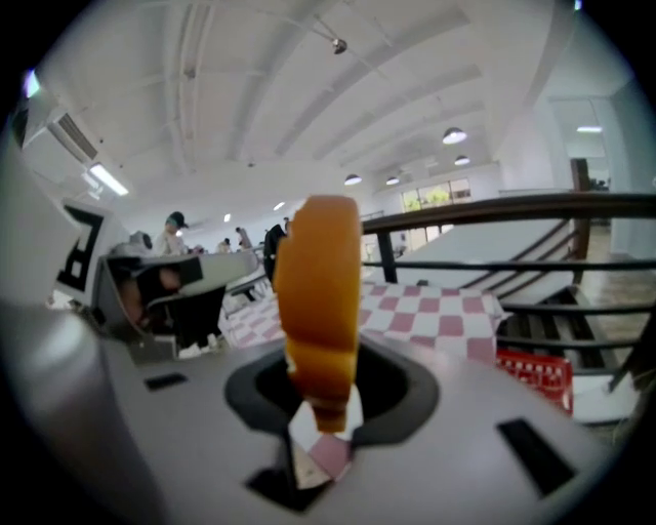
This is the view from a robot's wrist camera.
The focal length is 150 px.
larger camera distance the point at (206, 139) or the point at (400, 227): The point at (206, 139)
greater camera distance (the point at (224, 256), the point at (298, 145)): The point at (298, 145)
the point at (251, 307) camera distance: 77.1 cm
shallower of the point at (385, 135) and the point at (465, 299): The point at (465, 299)
